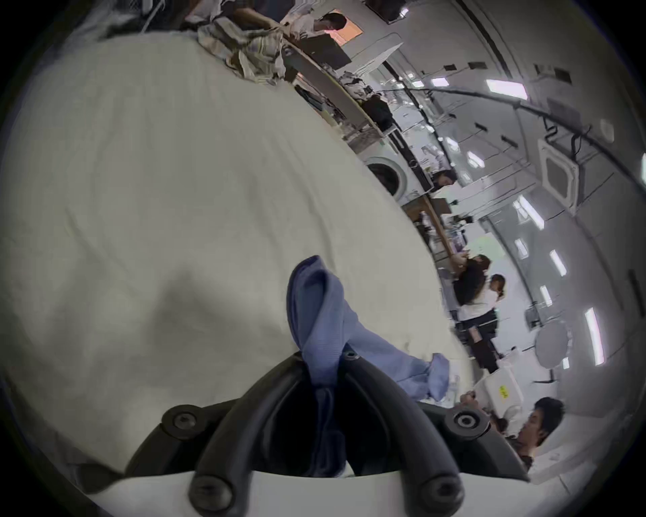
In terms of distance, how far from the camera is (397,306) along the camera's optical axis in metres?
0.446

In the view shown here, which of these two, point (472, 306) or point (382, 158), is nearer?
point (382, 158)

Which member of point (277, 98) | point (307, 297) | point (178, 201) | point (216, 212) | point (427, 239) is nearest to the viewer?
point (307, 297)

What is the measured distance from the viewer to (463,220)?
365.8cm

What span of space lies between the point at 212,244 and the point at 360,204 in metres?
0.436

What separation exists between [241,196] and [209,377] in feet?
0.665

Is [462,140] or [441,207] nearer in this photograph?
[441,207]

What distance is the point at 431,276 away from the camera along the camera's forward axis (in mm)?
1009

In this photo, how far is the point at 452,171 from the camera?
1.829 meters

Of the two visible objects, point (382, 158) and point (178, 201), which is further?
point (382, 158)

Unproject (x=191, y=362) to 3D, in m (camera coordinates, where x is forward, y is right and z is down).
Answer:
(0.118, -0.108, 0.085)

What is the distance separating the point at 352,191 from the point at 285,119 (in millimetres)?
273

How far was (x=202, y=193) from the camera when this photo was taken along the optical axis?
0.177 meters

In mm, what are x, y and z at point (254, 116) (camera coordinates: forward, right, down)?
(305, -141, -291)

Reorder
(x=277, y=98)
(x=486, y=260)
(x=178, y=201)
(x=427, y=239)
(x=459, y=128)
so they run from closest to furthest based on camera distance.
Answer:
(x=178, y=201) < (x=277, y=98) < (x=486, y=260) < (x=427, y=239) < (x=459, y=128)

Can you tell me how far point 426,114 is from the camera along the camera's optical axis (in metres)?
5.343

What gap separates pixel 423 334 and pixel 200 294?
2.032 ft

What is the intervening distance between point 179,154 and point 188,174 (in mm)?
33

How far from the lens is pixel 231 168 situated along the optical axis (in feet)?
0.722

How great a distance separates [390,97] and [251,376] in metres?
8.310

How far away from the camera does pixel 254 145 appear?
0.893 ft

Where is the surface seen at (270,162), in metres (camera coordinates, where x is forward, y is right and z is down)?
(0.288, -0.089, -0.163)

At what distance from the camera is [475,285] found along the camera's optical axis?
1.454m
